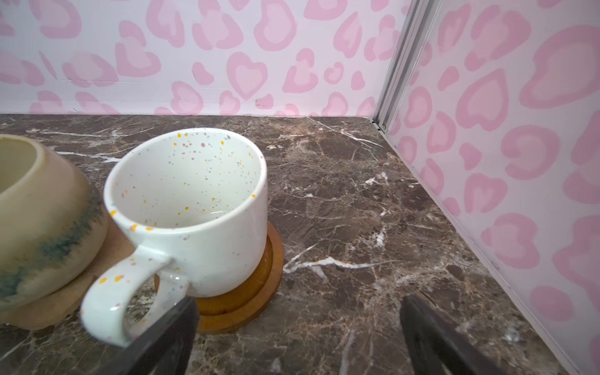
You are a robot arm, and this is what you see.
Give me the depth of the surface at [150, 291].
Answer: 17.6 centimetres
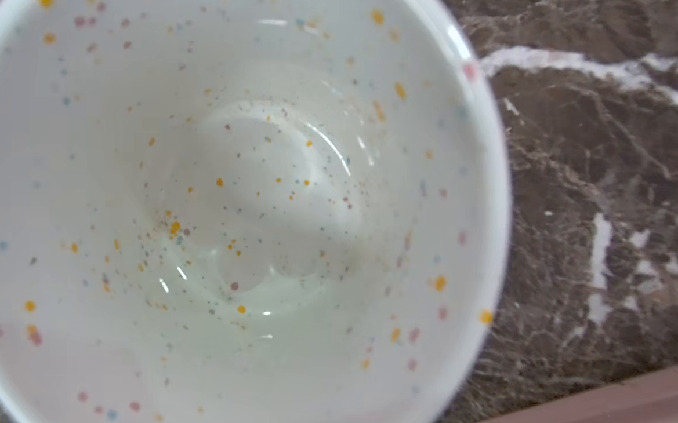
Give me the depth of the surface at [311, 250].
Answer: 14.5 centimetres
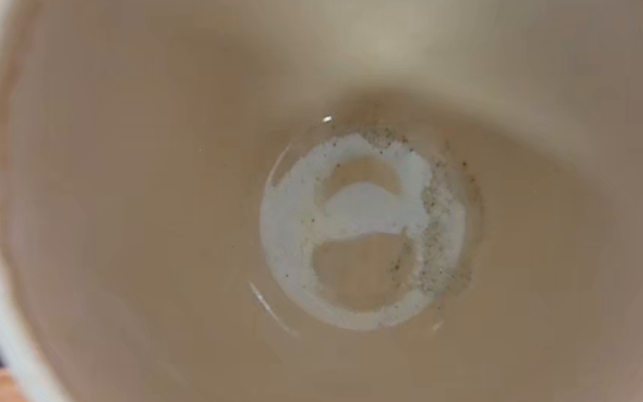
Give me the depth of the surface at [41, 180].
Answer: 6.3 centimetres
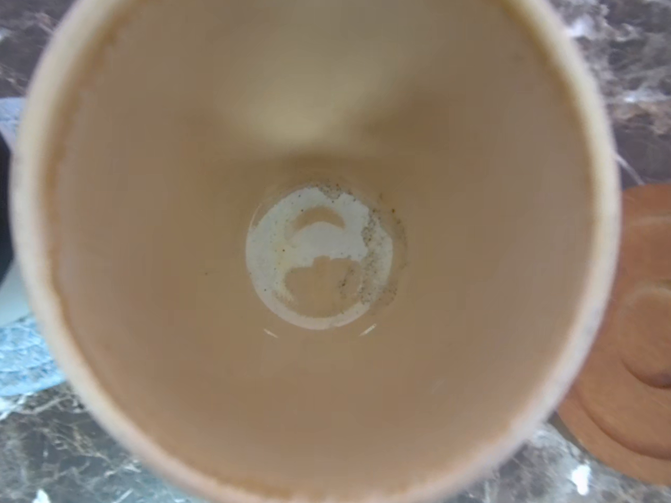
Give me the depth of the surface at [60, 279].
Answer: 4.9 centimetres
